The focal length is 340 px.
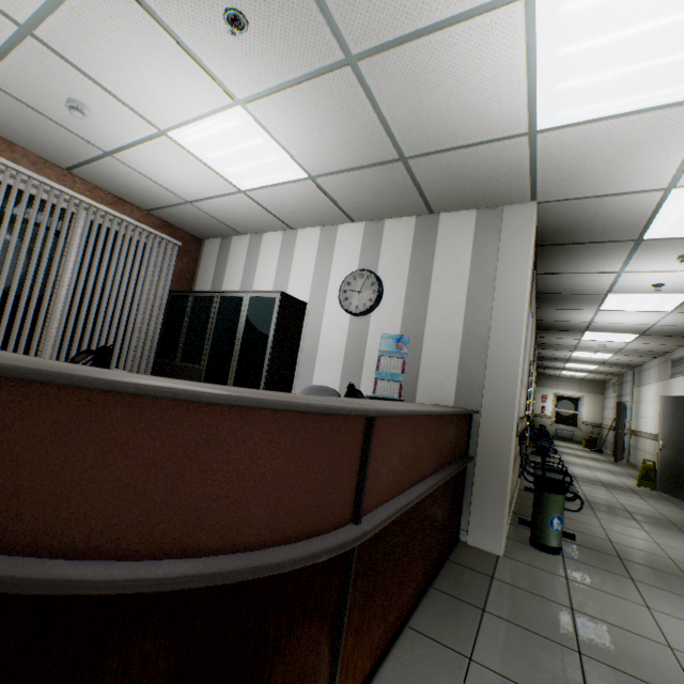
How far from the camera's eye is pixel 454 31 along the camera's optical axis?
1907 mm

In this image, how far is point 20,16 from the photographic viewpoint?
7.32 feet

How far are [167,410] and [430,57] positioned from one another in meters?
2.46

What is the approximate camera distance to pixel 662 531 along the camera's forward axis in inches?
175

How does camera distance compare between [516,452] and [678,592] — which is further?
[516,452]

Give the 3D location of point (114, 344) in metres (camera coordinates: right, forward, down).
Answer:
(-3.32, 5.00, 0.04)

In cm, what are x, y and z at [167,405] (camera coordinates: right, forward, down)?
(-44, 87, 16)

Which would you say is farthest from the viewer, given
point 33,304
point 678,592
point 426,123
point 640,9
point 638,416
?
point 638,416

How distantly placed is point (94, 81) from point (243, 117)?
1.17 m

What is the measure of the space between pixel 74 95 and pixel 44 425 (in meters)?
3.45

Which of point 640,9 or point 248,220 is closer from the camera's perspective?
point 640,9

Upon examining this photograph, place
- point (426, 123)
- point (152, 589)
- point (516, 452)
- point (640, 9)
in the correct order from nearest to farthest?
1. point (152, 589)
2. point (640, 9)
3. point (426, 123)
4. point (516, 452)

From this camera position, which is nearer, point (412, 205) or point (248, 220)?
point (412, 205)

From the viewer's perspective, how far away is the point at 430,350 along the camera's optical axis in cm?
363

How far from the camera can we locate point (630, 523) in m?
4.62

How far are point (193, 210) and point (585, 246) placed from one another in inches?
198

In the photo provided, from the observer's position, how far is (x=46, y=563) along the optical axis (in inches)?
30.1

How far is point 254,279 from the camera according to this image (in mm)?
5113

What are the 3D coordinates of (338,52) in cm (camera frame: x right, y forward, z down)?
(-2, 214, -181)

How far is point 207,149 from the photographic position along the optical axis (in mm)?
3324

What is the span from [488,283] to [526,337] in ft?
4.49

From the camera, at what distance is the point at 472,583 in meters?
2.46

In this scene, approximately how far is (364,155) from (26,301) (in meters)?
4.03
